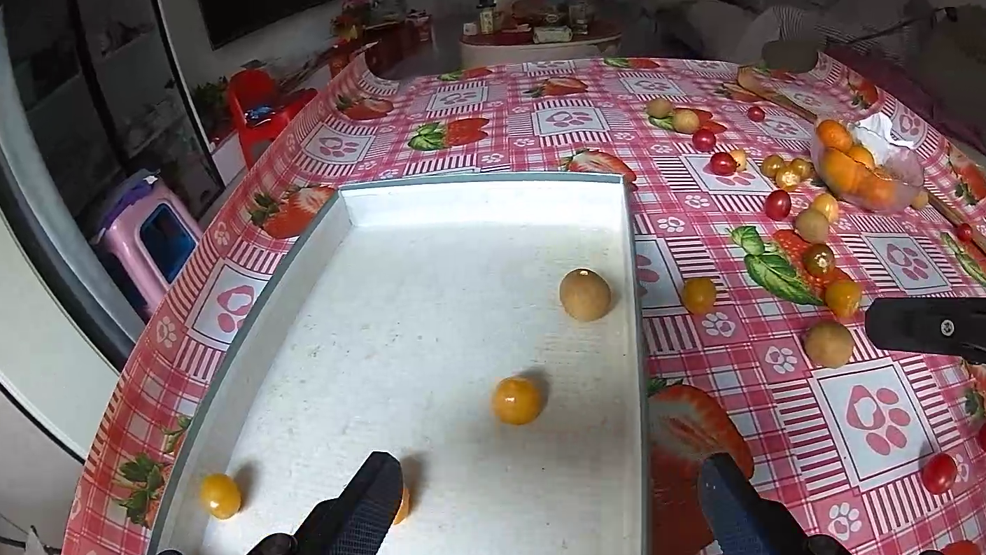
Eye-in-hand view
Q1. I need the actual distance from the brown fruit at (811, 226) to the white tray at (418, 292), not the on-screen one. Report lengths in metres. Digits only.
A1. 0.271

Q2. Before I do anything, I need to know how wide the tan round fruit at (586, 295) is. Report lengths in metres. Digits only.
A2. 0.027

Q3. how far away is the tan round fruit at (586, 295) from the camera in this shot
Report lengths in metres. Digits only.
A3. 0.217

